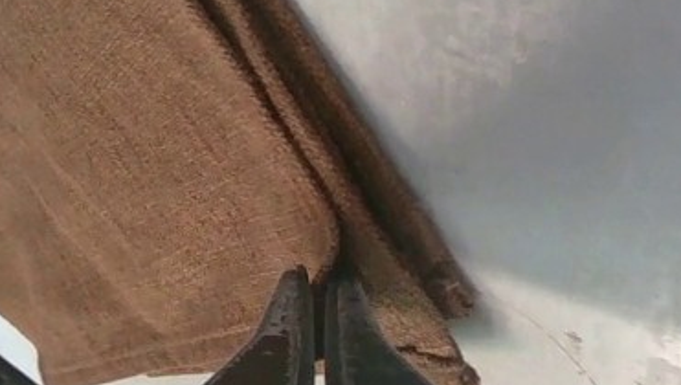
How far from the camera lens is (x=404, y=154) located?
5.32 inches

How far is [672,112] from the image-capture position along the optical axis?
99 mm

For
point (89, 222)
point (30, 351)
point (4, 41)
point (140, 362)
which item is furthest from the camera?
point (30, 351)

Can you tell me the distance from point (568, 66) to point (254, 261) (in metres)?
0.09

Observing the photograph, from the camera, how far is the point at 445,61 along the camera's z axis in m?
0.12

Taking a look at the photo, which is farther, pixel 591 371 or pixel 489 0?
pixel 591 371

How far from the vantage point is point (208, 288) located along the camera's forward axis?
199 millimetres

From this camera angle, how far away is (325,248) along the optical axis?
0.15m

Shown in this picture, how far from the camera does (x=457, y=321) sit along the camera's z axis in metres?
0.15

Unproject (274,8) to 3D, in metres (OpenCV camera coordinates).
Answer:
(-0.011, -0.030, 0.130)

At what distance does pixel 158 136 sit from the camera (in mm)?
173

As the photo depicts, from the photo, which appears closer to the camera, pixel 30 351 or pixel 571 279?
pixel 571 279

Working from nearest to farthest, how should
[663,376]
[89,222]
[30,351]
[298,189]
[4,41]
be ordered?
[663,376]
[298,189]
[4,41]
[89,222]
[30,351]

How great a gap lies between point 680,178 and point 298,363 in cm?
5.5

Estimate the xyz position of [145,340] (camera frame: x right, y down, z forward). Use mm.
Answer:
(-61, 46, 247)

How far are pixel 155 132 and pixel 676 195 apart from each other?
0.11 m

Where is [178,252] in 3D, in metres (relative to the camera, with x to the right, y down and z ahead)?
(-0.041, 0.015, 0.198)

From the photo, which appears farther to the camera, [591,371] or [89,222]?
[89,222]

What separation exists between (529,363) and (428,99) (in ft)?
0.18

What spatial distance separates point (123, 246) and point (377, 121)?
108 millimetres

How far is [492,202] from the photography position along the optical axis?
129 mm

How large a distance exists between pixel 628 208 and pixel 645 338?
25mm

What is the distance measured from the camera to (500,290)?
14.0cm
